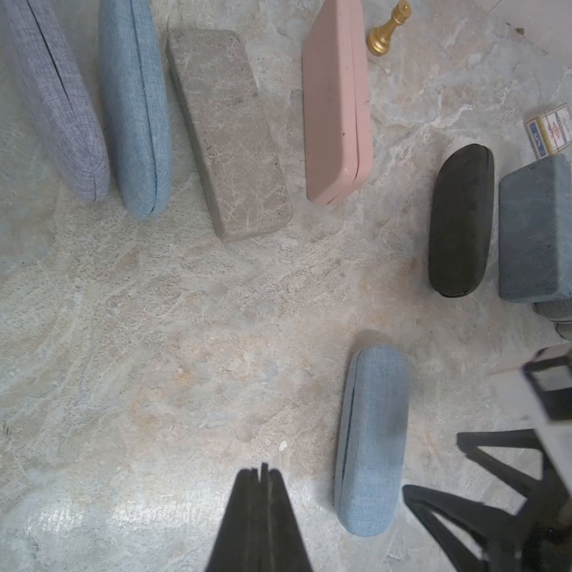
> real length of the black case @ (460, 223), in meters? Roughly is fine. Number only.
0.16
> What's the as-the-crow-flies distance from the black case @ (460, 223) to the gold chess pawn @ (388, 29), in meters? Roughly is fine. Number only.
0.22
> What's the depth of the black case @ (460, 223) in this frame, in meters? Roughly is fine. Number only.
0.34
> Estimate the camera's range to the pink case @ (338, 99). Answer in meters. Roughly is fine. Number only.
0.26
